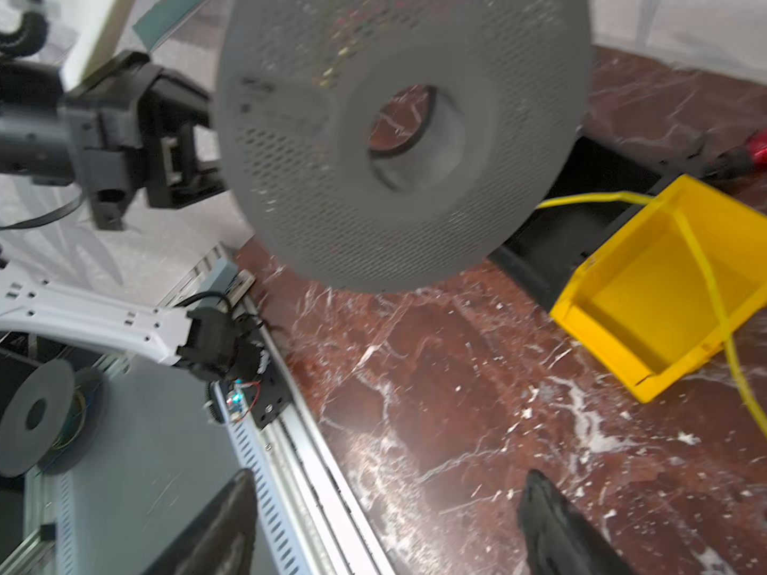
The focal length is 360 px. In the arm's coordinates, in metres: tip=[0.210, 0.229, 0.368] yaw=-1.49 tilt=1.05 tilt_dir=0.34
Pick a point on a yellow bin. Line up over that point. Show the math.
Yellow bin: at (671, 289)
Where the gripper would land: (519, 497)
Error right in the image ≈ 0.197 m
Error up in the image ≈ 0.184 m
Image right, in the arm's axes = (cos(yaw), sin(yaw)) = (cos(-1.49), sin(-1.49)) = (0.081, -0.997)
Image up, in the arm's axes = (-sin(yaw), cos(yaw)) = (0.997, 0.081)
Move = error right · image right + error up · image up = 0.197 · (0.081, -0.997) + 0.184 · (0.997, 0.081) = (0.199, -0.182) m
Goal = tip + move = (0.210, 0.229) + (0.199, -0.182) = (0.409, 0.047) m
Distance to move = √(0.199² + (-0.182)²) = 0.270 m
Lined up already (within 0.02 m)? 0.270 ≥ 0.02, so no
